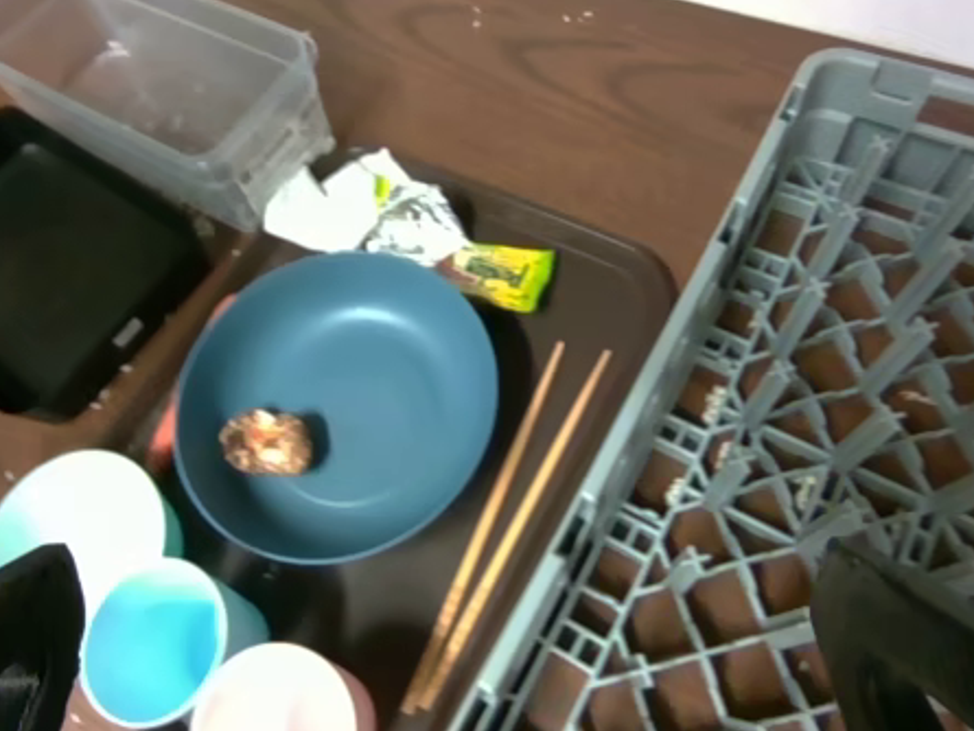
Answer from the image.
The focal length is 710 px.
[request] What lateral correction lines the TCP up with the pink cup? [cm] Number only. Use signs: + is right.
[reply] -8.2
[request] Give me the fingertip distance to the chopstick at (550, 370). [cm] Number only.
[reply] 37.3
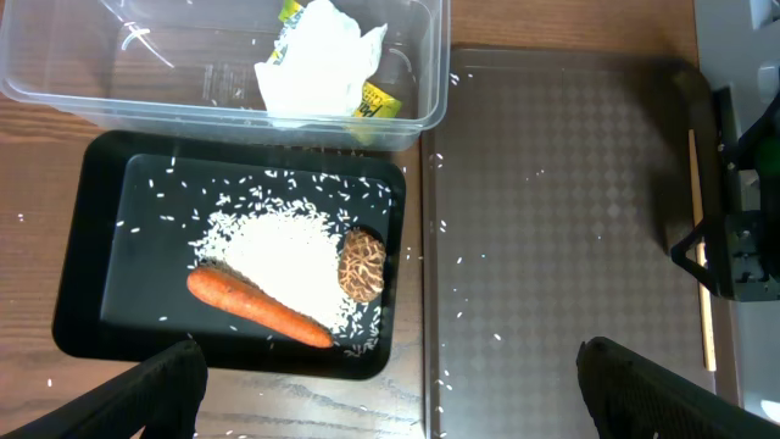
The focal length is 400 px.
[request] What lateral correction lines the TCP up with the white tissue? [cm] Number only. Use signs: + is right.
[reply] -7.1
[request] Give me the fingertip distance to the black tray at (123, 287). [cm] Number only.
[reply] 35.4
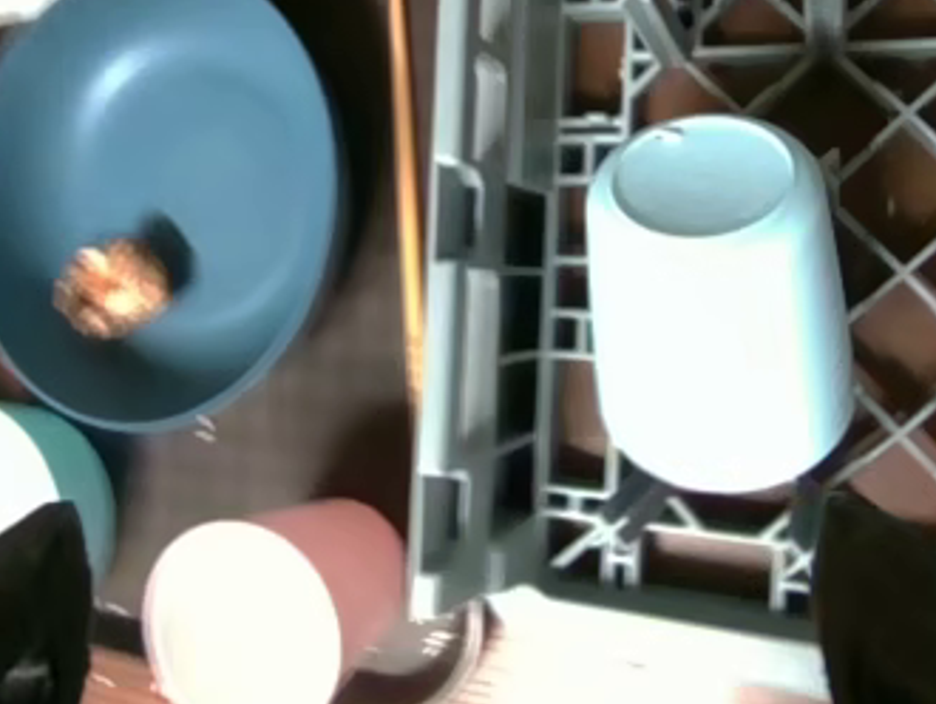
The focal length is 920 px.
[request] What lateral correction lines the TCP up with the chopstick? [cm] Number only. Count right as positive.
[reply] -2.4
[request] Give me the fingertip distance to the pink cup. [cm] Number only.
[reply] 24.2
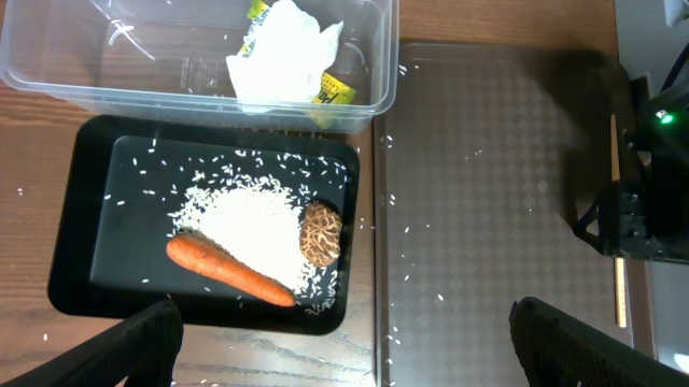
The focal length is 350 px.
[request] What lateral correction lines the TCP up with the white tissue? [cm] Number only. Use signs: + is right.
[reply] -6.9
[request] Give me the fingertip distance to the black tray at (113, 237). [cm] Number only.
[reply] 35.3
